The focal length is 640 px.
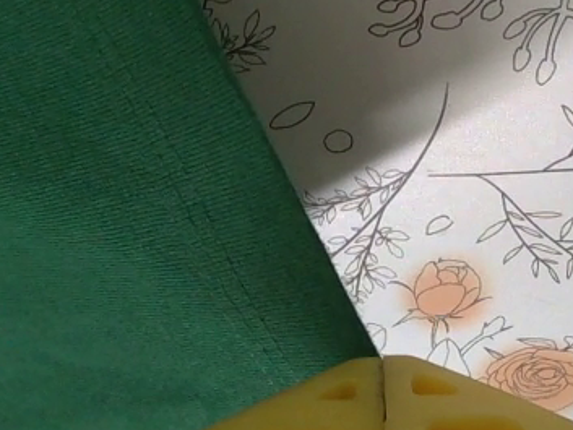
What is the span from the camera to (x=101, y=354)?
174mm

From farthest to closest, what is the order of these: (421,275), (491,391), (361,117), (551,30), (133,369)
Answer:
(133,369) > (421,275) > (361,117) > (551,30) > (491,391)

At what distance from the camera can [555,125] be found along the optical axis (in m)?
0.12

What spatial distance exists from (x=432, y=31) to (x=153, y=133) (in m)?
0.06

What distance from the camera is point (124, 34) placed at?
0.11 m

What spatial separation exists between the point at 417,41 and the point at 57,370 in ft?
0.44

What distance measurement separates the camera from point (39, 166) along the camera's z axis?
136mm

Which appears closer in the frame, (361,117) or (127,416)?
(361,117)

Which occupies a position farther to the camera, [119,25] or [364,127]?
[364,127]

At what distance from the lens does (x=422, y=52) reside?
11.9 centimetres

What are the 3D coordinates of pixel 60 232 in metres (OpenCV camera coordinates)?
(-0.048, 0.003, 0.146)

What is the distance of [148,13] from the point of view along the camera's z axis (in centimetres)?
10.9

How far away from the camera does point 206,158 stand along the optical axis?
0.12 metres

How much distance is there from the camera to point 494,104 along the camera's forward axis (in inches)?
4.78

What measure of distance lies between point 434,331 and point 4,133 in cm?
10.8

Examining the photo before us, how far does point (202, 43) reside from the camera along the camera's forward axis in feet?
0.36

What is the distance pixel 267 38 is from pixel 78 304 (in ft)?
0.27

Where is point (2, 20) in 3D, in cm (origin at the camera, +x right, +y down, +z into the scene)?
(-5.1, -3.6, 11.9)

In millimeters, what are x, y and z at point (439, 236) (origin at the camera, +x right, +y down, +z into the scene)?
(35, 5, 144)

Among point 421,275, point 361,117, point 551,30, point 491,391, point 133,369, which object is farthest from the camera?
point 133,369

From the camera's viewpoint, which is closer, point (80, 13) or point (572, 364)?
point (80, 13)

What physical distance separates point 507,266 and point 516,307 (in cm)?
1.3
